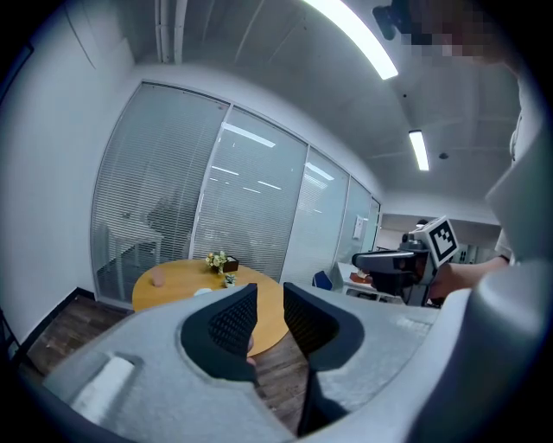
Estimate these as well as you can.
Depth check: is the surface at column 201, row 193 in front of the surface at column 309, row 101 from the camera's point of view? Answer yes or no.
Yes
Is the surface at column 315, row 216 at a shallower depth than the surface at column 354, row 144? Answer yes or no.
Yes
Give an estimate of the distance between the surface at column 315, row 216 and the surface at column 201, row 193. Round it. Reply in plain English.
It's about 1.5 metres.
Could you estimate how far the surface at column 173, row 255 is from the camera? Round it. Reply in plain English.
1.1 metres or so.
